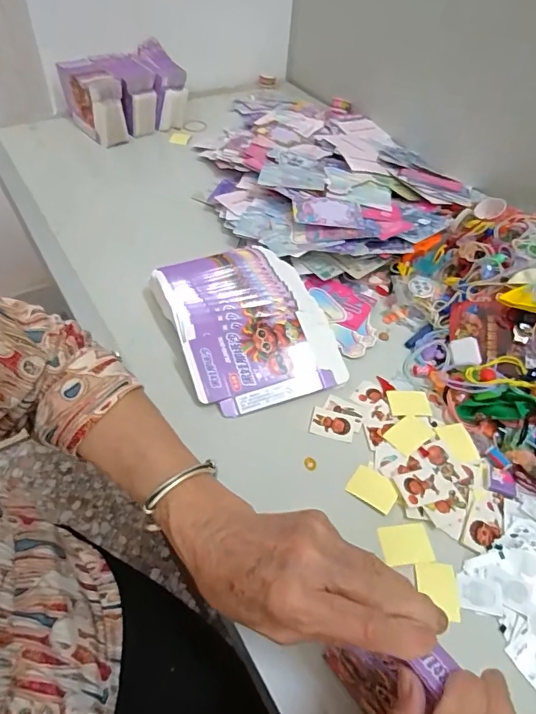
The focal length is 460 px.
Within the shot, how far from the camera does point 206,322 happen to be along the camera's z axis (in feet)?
1.513

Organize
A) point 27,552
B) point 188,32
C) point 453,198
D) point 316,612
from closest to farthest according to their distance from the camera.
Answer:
point 316,612, point 27,552, point 453,198, point 188,32

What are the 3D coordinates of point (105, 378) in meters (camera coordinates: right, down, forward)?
(-0.119, 0.016, 0.337)

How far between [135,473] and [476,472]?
29.3 cm

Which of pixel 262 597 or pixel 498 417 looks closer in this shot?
pixel 262 597

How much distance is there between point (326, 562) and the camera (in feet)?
0.783

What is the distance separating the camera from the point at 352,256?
549mm

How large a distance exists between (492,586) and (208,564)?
227 millimetres

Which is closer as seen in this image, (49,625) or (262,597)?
(262,597)

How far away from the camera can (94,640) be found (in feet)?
1.154

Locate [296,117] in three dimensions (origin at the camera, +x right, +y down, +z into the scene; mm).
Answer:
(51, -435, 836)

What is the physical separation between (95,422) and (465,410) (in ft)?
1.102

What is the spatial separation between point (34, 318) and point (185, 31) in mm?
990

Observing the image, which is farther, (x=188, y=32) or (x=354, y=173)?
(x=188, y=32)

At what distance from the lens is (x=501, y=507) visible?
388 millimetres

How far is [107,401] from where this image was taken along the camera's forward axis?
328 mm

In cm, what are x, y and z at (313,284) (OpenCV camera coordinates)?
(5.5, -8.7, 55.9)

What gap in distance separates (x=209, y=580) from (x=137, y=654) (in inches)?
8.73

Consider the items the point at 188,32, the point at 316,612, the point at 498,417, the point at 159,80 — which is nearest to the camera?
the point at 316,612

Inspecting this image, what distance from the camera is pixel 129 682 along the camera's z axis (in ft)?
1.302

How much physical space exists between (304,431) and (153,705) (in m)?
0.261

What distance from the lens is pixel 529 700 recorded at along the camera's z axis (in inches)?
11.97

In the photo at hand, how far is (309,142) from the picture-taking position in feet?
2.547
